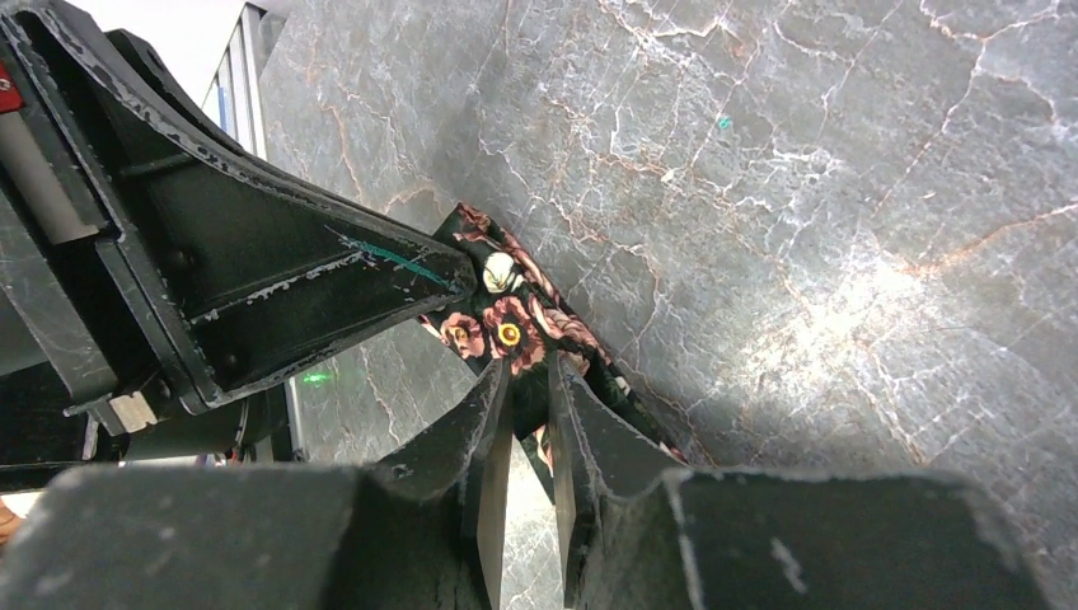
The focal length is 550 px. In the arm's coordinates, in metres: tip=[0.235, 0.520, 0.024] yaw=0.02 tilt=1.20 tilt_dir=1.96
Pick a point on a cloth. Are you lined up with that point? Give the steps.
Cloth: at (518, 324)
Spot straight below the gripper: (544, 369)
Offset right in the picture ~ -0.010 m
Offset up in the picture ~ 0.014 m
Picture right, in the arm's axes = (cos(yaw), sin(yaw)) = (cos(0.02), sin(0.02)) = (1.000, 0.020)
Picture up, in the arm's axes = (-sin(yaw), cos(yaw)) = (-0.020, 1.000)
Move = offset right * picture right + offset up * picture up = -0.010 * (1.000, 0.020) + 0.014 * (-0.020, 1.000) = (-0.010, 0.014) m
Goal = tip + move = (0.235, 0.520) + (-0.010, 0.014) = (0.225, 0.534) m
Distance to move = sqrt((-0.010)**2 + 0.014**2) = 0.017 m
Lined up (within 0.02 m)? 0.017 < 0.02, so yes
